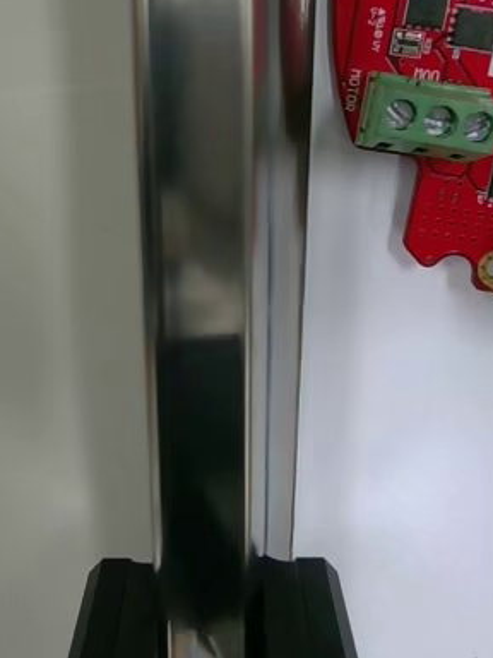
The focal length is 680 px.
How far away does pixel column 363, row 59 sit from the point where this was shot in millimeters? approx. 94 millimetres
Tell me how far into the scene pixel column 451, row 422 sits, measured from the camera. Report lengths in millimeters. approx. 121 millimetres
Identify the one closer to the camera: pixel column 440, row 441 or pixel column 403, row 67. pixel column 403, row 67
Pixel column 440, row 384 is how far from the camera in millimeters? approx. 118 millimetres
